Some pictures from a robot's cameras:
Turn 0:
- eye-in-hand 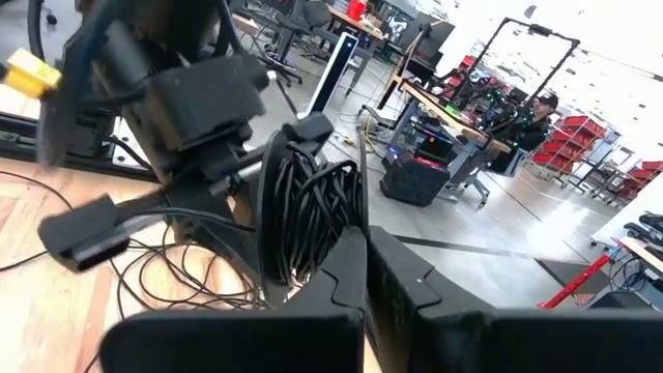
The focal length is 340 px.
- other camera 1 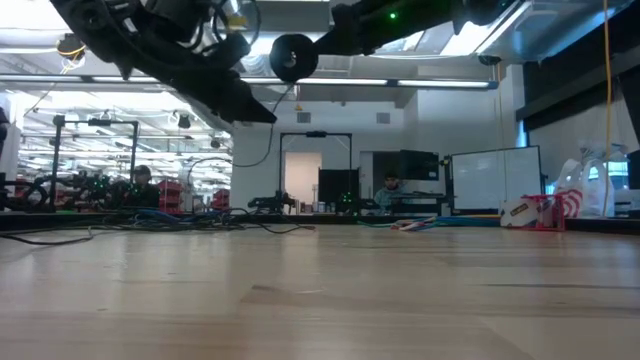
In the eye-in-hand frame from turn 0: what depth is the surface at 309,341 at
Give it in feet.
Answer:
0.1
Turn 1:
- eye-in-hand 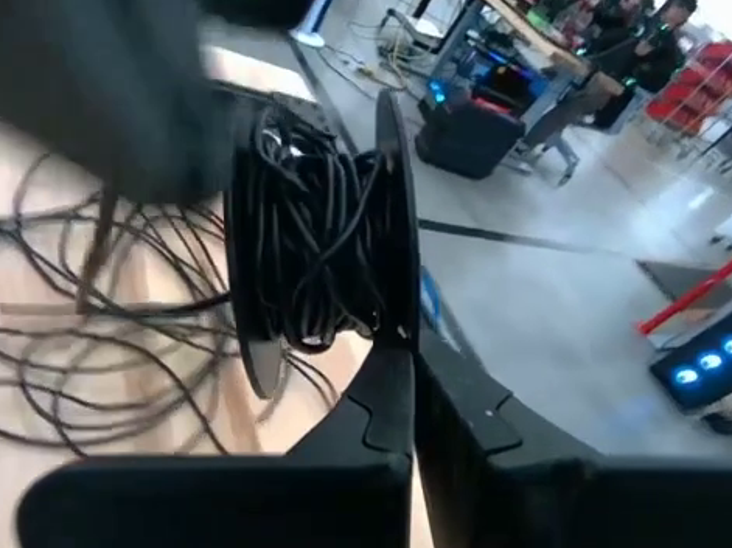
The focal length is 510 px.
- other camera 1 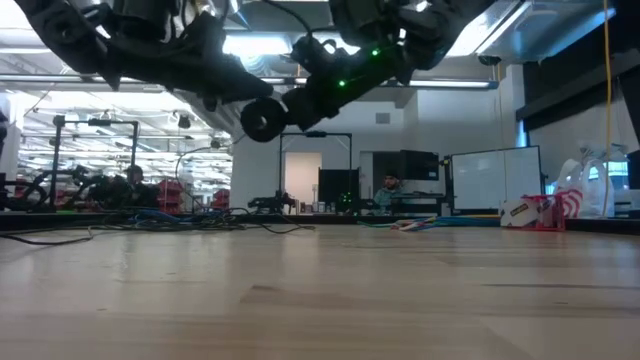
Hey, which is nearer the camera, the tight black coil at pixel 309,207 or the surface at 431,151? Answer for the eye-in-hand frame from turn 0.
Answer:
tight black coil at pixel 309,207
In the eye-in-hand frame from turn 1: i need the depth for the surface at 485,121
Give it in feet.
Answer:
8.7
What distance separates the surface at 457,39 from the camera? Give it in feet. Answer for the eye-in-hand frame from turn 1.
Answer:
10.9
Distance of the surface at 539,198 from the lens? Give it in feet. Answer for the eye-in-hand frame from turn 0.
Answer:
16.9
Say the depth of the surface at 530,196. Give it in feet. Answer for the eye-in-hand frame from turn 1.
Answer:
10.4
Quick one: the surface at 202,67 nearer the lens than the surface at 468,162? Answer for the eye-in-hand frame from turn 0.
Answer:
Yep
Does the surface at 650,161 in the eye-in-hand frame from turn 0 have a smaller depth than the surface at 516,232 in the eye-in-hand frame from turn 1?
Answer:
Nope
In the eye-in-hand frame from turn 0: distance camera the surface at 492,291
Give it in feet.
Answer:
7.7
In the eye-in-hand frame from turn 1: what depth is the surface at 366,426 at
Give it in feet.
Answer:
0.2
